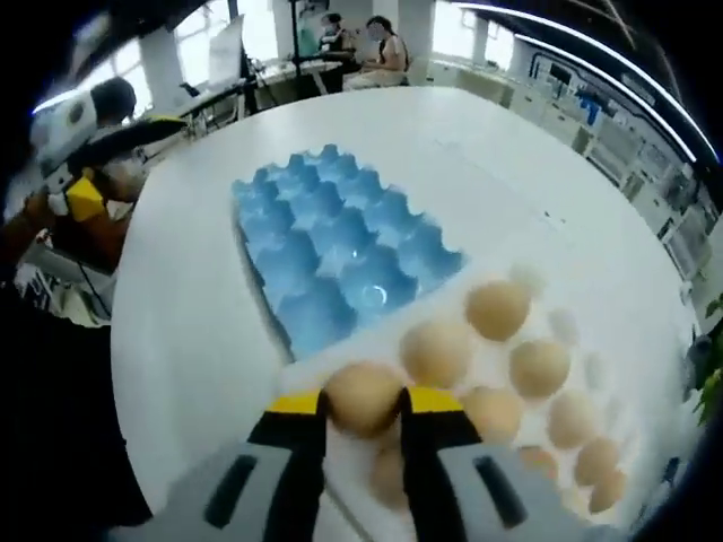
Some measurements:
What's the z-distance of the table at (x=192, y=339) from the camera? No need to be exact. Roughly 167 mm
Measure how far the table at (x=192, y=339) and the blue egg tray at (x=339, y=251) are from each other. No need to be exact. Roughly 155 mm
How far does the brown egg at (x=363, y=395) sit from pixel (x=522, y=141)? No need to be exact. Roughly 639 mm
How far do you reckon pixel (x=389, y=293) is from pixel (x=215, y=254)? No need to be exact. Roughly 189 mm
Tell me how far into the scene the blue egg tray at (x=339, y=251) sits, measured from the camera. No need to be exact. Roughly 189 mm
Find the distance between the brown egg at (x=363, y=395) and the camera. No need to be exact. Roughly 103 mm
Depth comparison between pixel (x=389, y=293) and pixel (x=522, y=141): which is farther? Pixel (x=522, y=141)
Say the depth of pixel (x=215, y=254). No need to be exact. Roughly 219 mm
